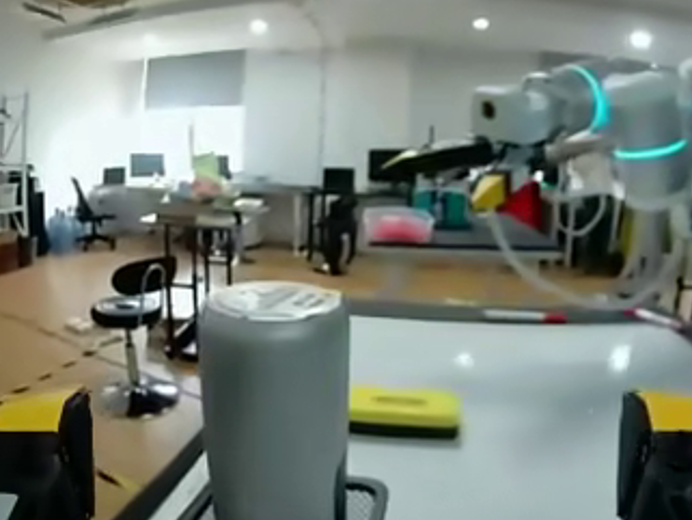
Operator: Report the point-to-point distance between the point at x=272, y=262 and the point at x=494, y=443. (in m) Answer in JSON.
Robot: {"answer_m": 4.40}
Operator: is the point at x=494, y=443 closer than 0.5 meters to the camera
Answer in JSON.
Robot: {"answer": true}
Operator: Which one is farther, camera-wise: the point at x=272, y=262 or the point at x=255, y=391? Answer in JSON.
Robot: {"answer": "point at x=272, y=262"}
Operator: How do the point at x=346, y=518 and the point at x=117, y=234 compare, which is closer to the camera? Answer in JSON.
Robot: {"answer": "point at x=346, y=518"}
Operator: Is the point at x=259, y=158 more distant from the camera than 4 meters? Answer in JSON.
Robot: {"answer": true}
